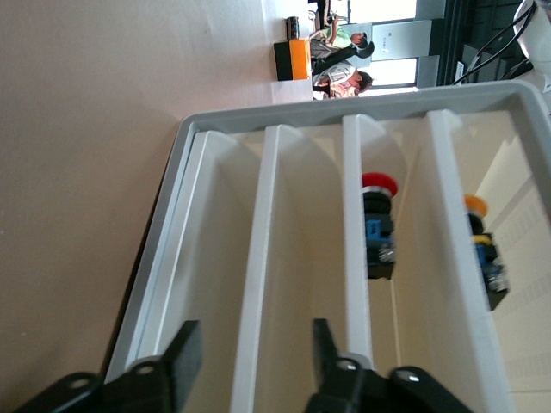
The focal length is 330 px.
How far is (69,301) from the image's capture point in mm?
181

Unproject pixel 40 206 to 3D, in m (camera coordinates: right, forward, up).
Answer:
(-0.118, 0.164, 0.002)

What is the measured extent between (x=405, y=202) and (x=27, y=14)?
302mm

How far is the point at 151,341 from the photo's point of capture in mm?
220

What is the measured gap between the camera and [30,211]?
0.16 m

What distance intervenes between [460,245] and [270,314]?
0.13 m

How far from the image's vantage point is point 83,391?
0.10 m

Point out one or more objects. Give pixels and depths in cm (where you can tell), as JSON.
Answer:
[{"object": "orange-capped button", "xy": [481, 249]}, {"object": "red-capped button", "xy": [379, 223], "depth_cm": 23.6}]

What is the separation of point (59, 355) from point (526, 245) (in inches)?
12.21

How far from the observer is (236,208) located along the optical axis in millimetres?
352

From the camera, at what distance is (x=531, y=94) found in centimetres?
24.2

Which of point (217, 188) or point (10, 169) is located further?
point (217, 188)

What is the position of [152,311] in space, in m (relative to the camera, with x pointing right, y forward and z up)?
(-0.086, 0.228, -0.070)

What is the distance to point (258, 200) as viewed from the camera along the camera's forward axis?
25.2 centimetres

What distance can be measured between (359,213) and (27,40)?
0.20 metres

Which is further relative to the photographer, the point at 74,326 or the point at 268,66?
the point at 268,66

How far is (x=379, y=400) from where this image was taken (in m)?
0.10
